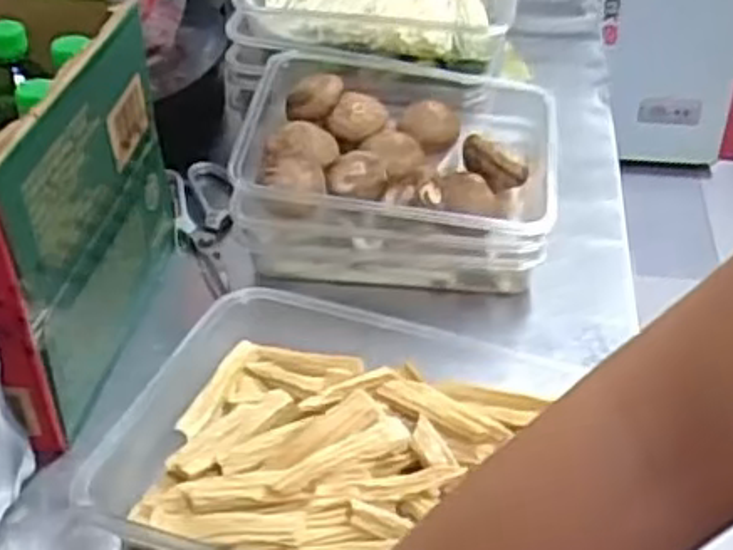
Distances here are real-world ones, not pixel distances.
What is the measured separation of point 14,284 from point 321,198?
267 millimetres

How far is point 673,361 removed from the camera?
302mm

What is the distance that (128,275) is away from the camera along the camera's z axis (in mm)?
781

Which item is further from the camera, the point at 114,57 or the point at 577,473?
the point at 114,57

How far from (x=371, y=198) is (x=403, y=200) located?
2.7cm

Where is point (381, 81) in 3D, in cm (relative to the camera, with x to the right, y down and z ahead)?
(1.4, -18.3, 94.4)

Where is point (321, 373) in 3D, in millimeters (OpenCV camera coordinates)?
(-34, 73, 742)

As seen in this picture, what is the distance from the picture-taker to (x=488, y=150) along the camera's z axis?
856mm

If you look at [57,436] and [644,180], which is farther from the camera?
[644,180]

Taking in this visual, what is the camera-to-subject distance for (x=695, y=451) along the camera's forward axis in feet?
0.985

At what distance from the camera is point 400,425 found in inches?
27.17

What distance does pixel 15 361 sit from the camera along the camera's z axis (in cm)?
65.0

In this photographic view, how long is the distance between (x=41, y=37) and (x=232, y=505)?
400 mm

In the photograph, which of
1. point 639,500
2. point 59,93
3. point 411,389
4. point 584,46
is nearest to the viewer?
point 639,500

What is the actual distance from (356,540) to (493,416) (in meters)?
0.138

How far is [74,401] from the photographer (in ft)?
2.338

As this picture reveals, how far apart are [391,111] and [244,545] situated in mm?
480

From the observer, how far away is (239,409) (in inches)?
27.97

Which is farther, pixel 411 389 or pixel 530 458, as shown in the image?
pixel 411 389

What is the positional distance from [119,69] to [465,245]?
29.7 centimetres

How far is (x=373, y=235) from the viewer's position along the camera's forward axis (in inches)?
31.63

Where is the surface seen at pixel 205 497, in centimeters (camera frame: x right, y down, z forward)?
(-10.3, 14.2, 64.0)

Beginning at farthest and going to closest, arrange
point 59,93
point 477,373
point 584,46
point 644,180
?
point 644,180 → point 584,46 → point 477,373 → point 59,93
